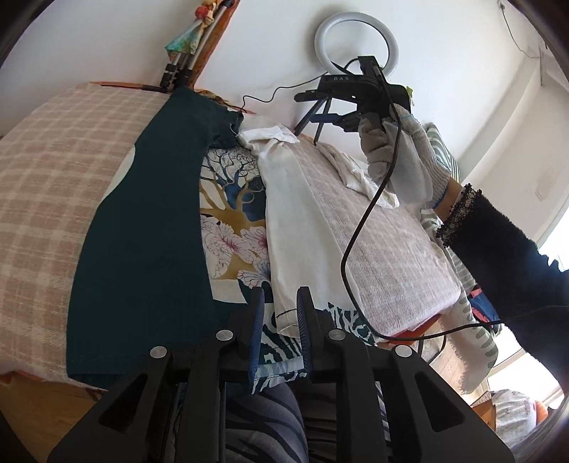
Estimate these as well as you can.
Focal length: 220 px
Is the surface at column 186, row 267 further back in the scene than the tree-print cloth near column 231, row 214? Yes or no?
no
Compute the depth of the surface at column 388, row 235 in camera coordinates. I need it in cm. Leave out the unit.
41.6
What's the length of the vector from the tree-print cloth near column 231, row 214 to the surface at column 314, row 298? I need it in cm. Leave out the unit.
11.5
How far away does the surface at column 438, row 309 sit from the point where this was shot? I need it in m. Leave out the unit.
0.356
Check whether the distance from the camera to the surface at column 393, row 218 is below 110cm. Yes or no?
yes
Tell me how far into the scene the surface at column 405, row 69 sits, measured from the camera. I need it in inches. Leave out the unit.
20.4
